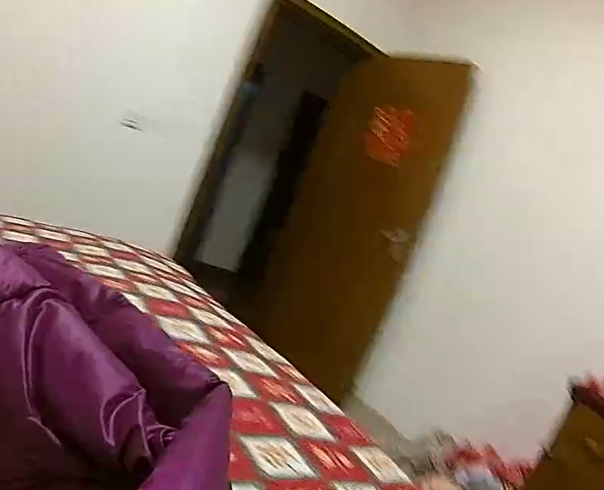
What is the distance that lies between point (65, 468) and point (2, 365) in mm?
31

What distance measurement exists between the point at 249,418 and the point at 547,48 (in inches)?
99.58

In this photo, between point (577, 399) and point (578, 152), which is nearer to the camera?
point (577, 399)

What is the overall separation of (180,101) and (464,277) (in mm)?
1676

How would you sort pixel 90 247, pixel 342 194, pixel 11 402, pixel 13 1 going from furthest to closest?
pixel 342 194 → pixel 13 1 → pixel 90 247 → pixel 11 402

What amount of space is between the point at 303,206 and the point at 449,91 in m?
1.233

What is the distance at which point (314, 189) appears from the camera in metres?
3.217

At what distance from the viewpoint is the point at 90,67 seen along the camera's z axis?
2.114m

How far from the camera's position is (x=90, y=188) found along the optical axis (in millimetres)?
2278

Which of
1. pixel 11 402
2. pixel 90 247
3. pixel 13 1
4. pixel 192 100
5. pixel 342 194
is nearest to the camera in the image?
pixel 11 402

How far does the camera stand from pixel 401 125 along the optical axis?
2793mm

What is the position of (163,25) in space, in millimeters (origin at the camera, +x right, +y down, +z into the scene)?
(-627, -1161, 2274)

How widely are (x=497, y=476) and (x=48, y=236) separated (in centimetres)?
179.9

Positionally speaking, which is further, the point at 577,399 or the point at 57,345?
the point at 577,399

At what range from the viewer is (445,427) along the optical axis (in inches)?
85.64

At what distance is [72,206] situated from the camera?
7.349ft

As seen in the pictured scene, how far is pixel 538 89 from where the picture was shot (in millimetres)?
2255

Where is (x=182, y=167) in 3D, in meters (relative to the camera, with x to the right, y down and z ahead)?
(-0.619, -0.424, 2.555)

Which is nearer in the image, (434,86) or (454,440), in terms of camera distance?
(454,440)

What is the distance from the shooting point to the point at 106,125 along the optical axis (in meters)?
2.242

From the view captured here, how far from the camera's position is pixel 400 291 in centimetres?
266.3

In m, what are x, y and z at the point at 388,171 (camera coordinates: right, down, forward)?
(0.506, -0.435, 2.796)

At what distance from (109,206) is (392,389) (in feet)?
5.758
